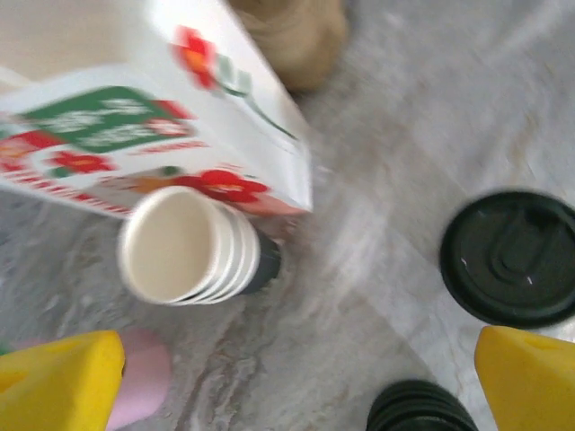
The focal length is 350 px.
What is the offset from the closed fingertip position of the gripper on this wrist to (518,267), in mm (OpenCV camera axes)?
(134, -4, 116)

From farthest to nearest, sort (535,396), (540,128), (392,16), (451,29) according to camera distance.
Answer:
(392,16) → (451,29) → (540,128) → (535,396)

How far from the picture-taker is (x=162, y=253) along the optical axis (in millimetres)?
281

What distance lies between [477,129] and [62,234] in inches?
22.74

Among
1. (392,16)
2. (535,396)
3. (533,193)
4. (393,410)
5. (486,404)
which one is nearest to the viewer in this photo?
(535,396)

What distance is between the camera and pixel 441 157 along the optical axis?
360 millimetres

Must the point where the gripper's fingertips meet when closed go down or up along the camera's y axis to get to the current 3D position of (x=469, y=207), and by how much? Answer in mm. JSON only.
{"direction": "up", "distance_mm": 40}

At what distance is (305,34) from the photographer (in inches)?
12.65

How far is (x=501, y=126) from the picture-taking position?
346 mm

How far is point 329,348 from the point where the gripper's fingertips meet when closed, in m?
0.29

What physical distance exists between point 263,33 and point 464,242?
0.24m

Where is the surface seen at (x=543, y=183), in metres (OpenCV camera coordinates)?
(0.233, -0.030, 0.323)

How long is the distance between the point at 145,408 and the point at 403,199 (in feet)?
1.20

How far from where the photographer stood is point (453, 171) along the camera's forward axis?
0.35m

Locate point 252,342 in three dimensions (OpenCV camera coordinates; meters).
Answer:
(-0.044, 0.140, 0.390)

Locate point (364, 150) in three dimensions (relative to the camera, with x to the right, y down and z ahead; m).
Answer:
(0.080, -0.073, 0.391)

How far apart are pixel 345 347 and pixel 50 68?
32.5 centimetres

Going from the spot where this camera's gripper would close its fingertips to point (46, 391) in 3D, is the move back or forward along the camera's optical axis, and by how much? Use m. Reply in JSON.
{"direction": "back", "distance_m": 0.026}

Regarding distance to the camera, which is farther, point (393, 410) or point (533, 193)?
point (393, 410)

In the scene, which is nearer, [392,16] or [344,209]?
[344,209]

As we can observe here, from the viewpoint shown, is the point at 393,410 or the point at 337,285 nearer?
the point at 393,410

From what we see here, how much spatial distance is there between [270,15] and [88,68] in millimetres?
187

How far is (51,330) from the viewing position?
1.637 ft

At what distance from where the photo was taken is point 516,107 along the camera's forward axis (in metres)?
0.34

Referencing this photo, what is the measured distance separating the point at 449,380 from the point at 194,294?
24.1cm

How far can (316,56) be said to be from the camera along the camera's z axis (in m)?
0.36

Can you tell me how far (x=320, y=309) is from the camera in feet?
1.22
